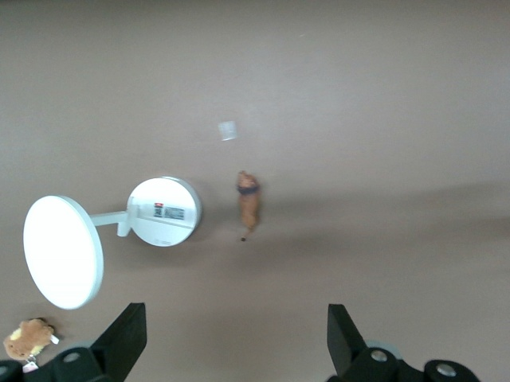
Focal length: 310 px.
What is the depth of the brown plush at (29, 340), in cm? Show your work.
True size ≈ 5.9 cm
Edge pixels: (18, 329), (40, 351)
Size in pixels = √((40 − 18)² + (351 − 329)²) = 31 px
Distance from the camera = focal length × true size ÷ size in pixels = 310 × 5.9 ÷ 31 = 59.0 cm
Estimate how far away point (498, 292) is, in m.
0.55
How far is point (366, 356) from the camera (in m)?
0.10
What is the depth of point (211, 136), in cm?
52.4
